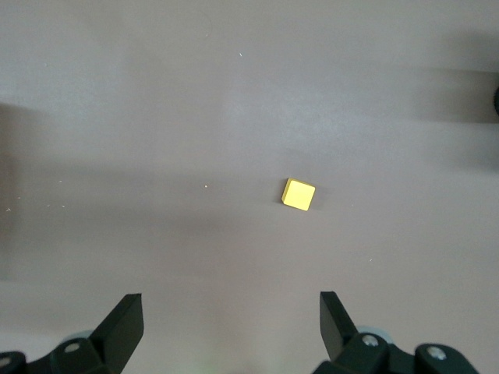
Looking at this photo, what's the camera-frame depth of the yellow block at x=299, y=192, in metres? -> Around 0.593 m.
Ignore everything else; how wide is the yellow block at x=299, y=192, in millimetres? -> The yellow block at x=299, y=192: about 55 mm.
